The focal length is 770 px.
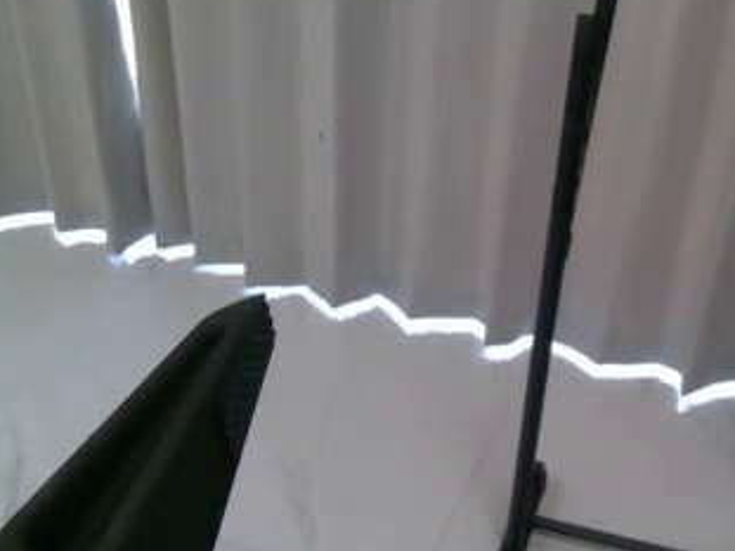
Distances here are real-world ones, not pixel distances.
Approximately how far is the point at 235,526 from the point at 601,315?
821 mm

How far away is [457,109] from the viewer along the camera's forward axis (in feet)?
4.94

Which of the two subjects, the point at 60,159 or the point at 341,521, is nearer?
the point at 341,521

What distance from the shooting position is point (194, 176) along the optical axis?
1.81 m

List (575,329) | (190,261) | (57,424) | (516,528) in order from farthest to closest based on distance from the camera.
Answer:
1. (190,261)
2. (575,329)
3. (57,424)
4. (516,528)

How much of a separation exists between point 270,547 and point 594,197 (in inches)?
33.93

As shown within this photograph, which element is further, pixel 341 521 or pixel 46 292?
pixel 46 292

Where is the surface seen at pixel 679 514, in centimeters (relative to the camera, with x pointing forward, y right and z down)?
(117.5, 51.2, 39.3)

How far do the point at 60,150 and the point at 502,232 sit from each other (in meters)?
1.05

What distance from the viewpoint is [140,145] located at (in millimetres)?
1913

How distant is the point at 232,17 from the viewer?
62.47 inches

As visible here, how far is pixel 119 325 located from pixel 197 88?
512 millimetres

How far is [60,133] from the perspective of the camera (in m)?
1.89

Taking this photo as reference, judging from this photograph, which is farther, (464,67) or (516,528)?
(464,67)

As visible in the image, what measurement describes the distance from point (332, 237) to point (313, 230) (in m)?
0.06

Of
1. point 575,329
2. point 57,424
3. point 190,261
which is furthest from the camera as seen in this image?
point 190,261

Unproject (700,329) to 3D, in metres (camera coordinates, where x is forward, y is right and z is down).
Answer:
(1.443, 0.662, 0.106)

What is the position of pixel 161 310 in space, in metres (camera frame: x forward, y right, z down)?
(1.695, -0.415, 0.078)

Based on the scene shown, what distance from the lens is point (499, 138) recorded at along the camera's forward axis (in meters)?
1.47

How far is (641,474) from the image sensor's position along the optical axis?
1256mm

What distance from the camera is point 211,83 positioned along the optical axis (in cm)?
169.6

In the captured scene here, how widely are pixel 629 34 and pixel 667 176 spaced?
0.868 ft

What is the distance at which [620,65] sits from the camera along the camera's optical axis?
1344 millimetres
